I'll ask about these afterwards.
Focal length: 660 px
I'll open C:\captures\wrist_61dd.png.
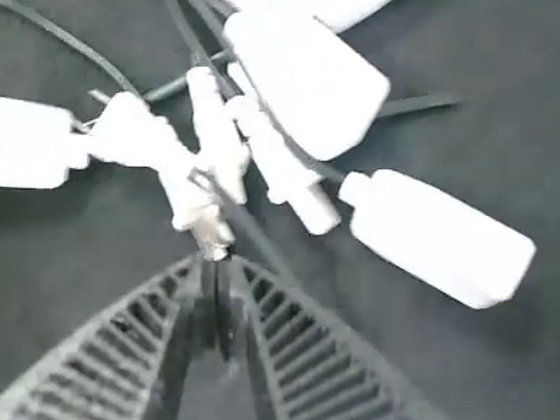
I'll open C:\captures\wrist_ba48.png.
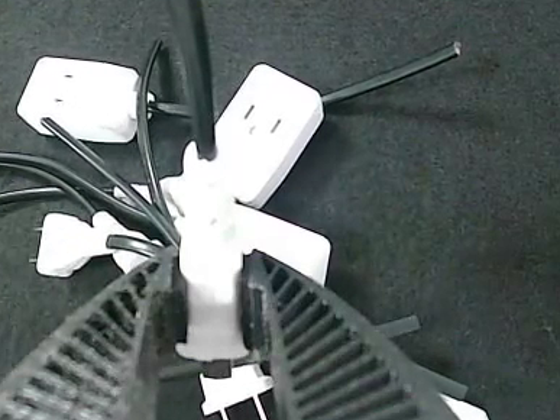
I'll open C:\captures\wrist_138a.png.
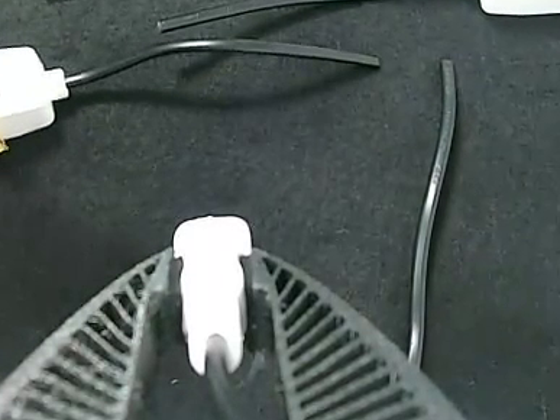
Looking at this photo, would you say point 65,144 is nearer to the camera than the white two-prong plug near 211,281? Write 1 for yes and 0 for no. 0
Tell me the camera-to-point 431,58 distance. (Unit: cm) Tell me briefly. Estimated at 26.7 cm.
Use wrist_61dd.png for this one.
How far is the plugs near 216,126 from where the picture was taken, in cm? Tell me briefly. I'd say 22.3 cm.
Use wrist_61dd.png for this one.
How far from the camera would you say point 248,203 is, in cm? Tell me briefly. It's about 23.0 cm away.
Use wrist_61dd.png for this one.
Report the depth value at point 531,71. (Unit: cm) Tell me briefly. Around 22.9 cm.
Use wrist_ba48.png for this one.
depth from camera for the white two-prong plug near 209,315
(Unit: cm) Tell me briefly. About 13.3 cm from the camera.
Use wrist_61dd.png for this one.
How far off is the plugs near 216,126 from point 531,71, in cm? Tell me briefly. 11.0 cm
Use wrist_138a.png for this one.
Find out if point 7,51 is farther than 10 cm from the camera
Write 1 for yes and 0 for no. 1
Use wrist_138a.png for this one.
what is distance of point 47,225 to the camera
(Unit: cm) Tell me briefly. Close to 23.8 cm.
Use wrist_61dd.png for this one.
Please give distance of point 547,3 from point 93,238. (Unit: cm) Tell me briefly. About 18.0 cm apart.
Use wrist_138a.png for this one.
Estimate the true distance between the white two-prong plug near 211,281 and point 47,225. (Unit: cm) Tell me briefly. About 13.4 cm.
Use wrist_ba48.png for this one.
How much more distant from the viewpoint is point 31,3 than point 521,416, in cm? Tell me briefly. About 11.2 cm.
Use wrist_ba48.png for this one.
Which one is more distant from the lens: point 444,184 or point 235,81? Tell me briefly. The farther one is point 235,81.
